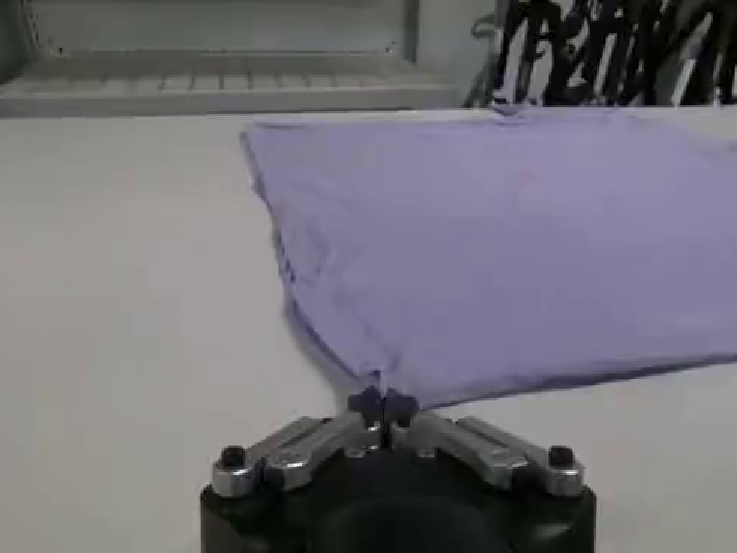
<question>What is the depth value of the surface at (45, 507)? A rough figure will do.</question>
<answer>18 cm</answer>
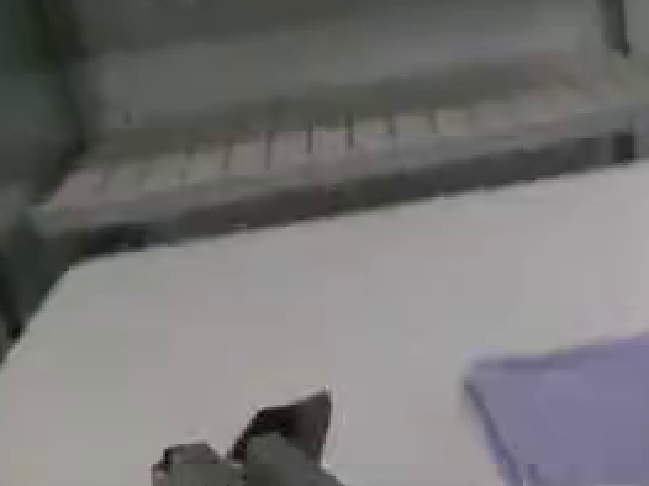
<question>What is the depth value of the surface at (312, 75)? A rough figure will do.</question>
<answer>141 cm</answer>
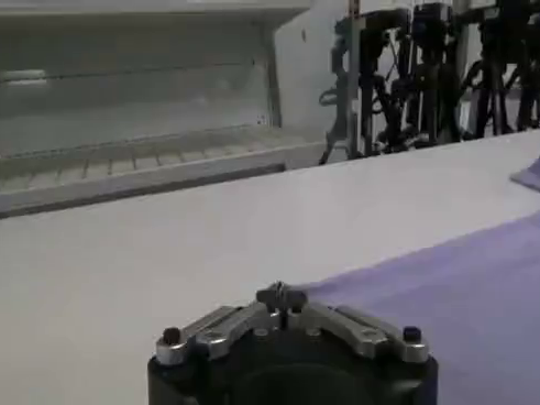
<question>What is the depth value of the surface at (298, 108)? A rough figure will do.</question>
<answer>130 cm</answer>
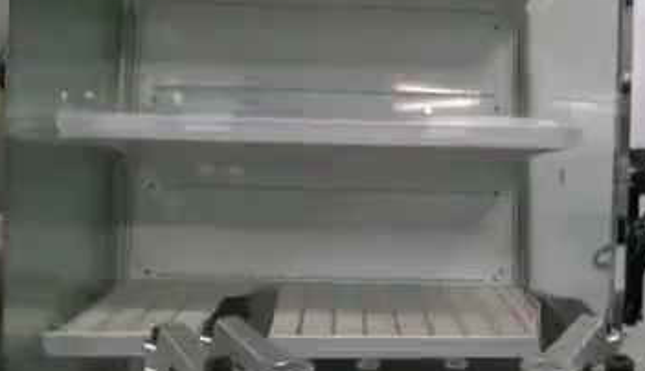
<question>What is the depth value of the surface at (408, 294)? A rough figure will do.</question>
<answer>130 cm</answer>
